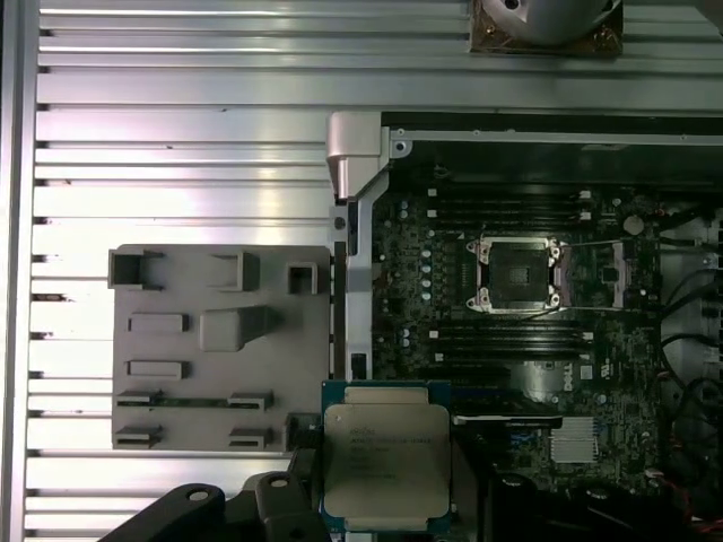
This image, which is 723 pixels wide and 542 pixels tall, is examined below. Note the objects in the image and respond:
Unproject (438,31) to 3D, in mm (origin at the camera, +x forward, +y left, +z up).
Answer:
(469, -82, 260)

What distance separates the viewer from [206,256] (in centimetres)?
45.0

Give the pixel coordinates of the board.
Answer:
(452, 374)

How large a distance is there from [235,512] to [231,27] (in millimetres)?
494

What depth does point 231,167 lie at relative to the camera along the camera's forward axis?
0.460 meters

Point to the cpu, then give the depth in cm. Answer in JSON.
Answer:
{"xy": [386, 457], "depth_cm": 14.6}

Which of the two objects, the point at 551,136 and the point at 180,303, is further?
the point at 180,303

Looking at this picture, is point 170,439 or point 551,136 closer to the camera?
point 551,136

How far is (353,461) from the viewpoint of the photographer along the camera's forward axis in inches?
5.75

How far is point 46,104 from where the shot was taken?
46.2cm

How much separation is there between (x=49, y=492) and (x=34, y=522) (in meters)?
0.031

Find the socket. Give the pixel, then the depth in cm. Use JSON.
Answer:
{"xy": [519, 274], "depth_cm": 43.9}

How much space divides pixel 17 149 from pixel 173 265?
206mm

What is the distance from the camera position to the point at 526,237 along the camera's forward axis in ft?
1.446

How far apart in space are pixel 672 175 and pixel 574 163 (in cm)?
10.6

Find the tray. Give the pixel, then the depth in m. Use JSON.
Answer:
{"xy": [220, 344], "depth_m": 0.311}

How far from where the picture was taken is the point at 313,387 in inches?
17.63

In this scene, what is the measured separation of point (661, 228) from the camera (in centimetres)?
45.2

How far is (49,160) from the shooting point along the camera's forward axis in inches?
18.08

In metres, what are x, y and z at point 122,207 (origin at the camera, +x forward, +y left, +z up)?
(0.458, 0.246, 0.072)

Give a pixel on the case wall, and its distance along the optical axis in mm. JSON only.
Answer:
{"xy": [353, 169], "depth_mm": 294}
